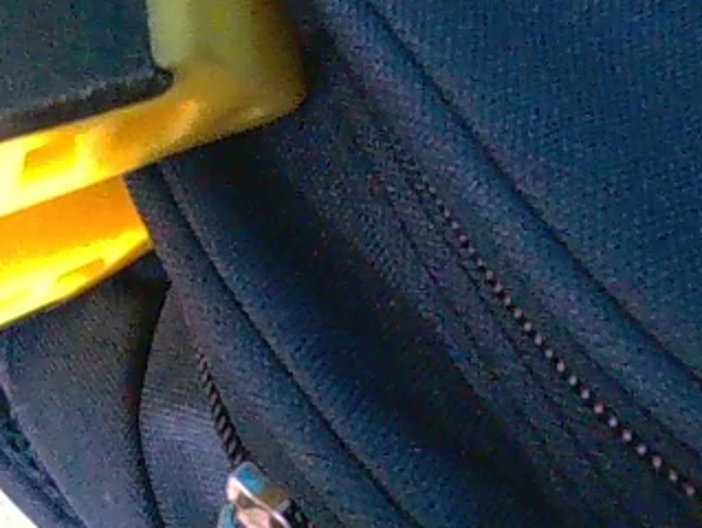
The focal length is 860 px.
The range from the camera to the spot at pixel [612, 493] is 0.083 m.
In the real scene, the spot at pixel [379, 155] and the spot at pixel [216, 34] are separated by 0.020 m, point to point.
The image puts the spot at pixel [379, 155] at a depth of 0.089 m.
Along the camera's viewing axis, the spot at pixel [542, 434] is 0.084 m out.
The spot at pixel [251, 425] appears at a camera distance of 0.090 m.
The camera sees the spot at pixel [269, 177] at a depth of 0.097 m.
